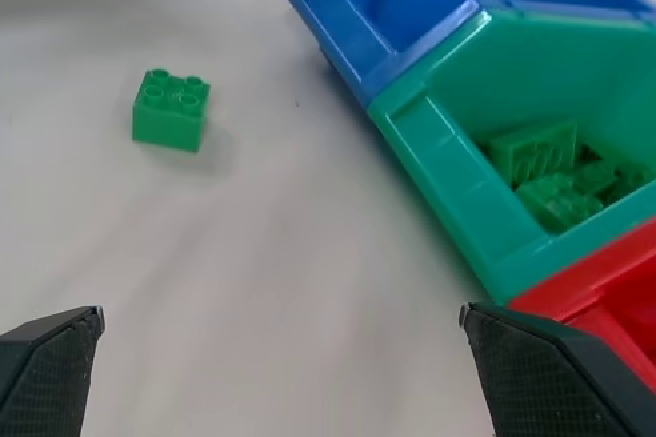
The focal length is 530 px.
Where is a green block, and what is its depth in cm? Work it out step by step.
Position in the image: (168, 111)
Edges: (135, 102), (206, 116)
Apparent size = √((206 − 135)² + (116 − 102)²) = 72 px
Actual size ≈ 3.2 cm
Depth = focal length × actual size / apparent size = 530 × 3.2 / 72 = 23.6 cm
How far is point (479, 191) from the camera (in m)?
0.21
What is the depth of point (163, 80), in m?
0.24
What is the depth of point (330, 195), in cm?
24.7
